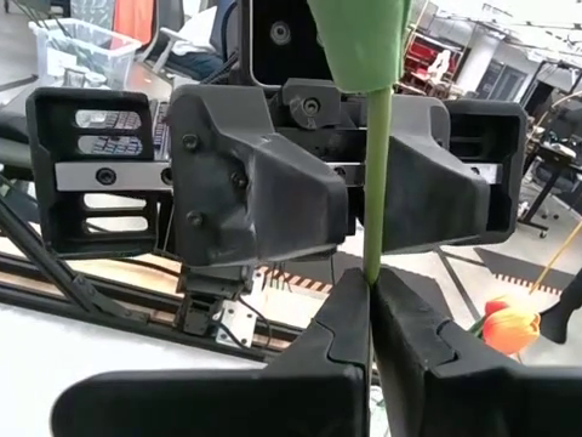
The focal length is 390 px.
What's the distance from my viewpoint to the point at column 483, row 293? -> around 277 cm
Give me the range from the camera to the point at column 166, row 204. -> around 15 cm
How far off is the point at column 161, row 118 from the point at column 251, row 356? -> around 51 cm
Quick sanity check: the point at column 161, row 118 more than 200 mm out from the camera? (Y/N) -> N
